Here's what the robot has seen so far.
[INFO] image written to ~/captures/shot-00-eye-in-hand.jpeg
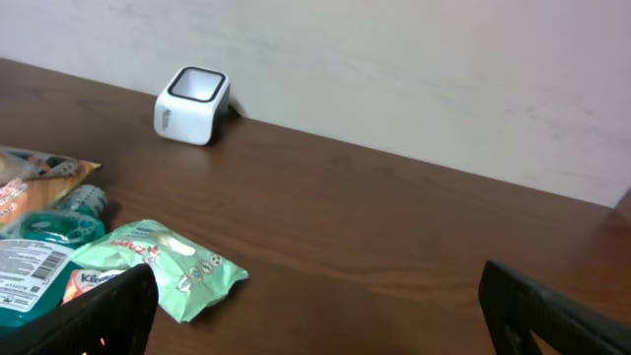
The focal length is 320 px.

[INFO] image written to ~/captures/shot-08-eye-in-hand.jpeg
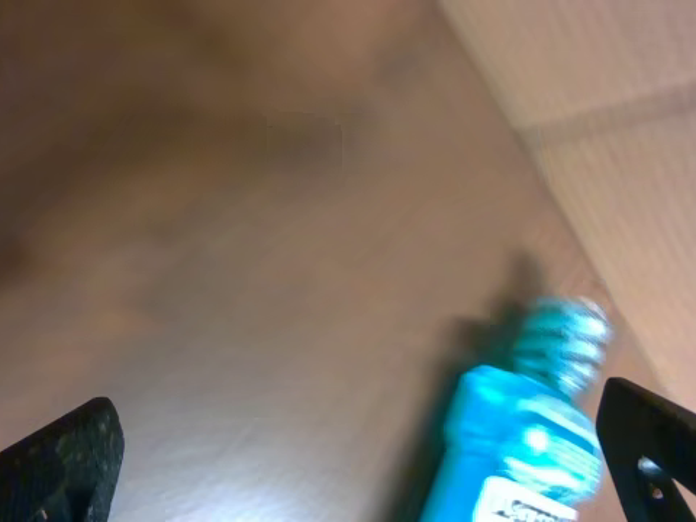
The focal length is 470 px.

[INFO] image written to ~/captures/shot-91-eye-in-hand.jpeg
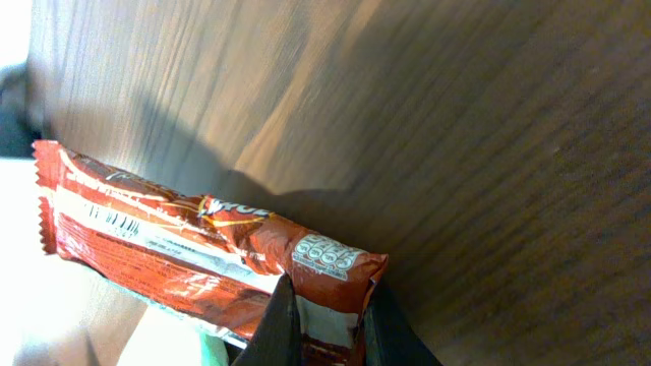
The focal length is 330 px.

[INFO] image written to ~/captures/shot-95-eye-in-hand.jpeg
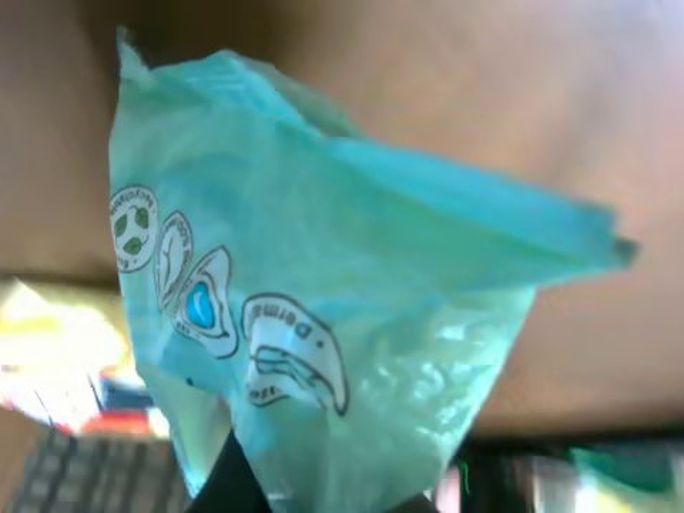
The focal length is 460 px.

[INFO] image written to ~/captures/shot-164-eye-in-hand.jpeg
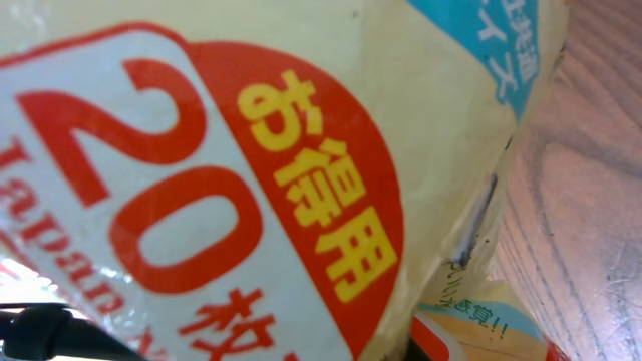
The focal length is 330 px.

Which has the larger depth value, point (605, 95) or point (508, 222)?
It's point (508, 222).
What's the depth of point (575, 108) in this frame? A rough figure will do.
Somewhere near 22 cm.
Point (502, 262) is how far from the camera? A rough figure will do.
Roughly 24 cm from the viewpoint.
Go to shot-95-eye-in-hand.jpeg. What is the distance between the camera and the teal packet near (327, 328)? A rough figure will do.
Looks like 6 cm.
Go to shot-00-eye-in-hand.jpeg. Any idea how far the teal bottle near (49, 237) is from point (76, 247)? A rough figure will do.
About 2 cm apart.
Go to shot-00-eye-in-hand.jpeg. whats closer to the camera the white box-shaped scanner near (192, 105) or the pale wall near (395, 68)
I'd say the white box-shaped scanner.
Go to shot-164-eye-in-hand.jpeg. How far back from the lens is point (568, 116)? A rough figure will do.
Somewhere near 22 cm.
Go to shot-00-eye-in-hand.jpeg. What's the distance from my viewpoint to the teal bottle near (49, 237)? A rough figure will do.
Approximately 25 cm.
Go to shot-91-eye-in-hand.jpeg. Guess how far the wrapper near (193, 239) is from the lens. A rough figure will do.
Roughly 11 cm.
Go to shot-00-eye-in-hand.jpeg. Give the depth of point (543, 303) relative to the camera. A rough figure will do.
7 cm from the camera.
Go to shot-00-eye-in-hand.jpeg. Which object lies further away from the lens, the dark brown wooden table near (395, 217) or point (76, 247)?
The dark brown wooden table near (395, 217) sits farther back.
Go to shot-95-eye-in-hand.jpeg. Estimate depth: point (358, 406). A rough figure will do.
6 cm.
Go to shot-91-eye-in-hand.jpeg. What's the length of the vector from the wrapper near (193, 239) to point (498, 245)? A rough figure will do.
That's roughly 9 cm.
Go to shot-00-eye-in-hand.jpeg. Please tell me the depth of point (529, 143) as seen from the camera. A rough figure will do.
Roughly 57 cm.
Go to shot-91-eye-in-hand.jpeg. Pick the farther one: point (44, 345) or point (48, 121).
Point (44, 345) is more distant.
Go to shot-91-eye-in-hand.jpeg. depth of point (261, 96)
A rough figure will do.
It's roughly 12 cm from the lens.
